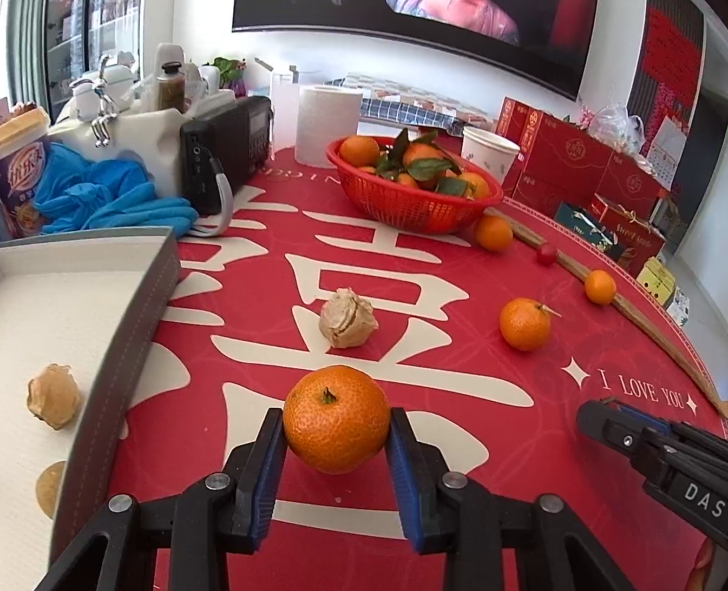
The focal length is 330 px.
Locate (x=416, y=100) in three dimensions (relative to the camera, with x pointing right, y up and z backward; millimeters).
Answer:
(249, 879, -1296)

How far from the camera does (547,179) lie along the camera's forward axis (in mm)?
1195

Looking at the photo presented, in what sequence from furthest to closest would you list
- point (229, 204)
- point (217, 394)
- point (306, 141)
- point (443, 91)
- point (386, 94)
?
point (443, 91), point (386, 94), point (306, 141), point (229, 204), point (217, 394)

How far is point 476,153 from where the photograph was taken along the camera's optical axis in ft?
1.117

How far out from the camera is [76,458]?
0.073 metres

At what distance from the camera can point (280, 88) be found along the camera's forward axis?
12.98 inches

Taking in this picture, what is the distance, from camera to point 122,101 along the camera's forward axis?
0.618 ft

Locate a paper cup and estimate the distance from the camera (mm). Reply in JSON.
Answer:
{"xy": [490, 158], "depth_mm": 336}

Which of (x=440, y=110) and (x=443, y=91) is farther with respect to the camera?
(x=443, y=91)

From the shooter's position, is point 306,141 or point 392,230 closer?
point 392,230

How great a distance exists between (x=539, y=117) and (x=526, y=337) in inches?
51.29

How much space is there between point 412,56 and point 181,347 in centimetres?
181.8

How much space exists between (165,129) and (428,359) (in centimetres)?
25.6

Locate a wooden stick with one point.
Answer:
(645,322)

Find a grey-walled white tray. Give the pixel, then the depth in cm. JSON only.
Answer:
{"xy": [136, 333], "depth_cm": 13.3}

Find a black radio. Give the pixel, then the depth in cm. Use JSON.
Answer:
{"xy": [228, 144], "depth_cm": 24.7}

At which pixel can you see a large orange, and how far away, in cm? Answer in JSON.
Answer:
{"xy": [335, 418], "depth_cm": 9.3}

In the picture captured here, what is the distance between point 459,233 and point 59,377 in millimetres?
322

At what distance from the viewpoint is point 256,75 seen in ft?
4.683

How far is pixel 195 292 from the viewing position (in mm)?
191

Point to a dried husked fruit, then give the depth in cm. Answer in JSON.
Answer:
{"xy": [346, 318], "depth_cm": 16.0}

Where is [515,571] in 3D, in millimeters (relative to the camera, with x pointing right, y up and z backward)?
(71, -117, -97)

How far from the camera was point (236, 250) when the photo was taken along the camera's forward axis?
0.755 feet
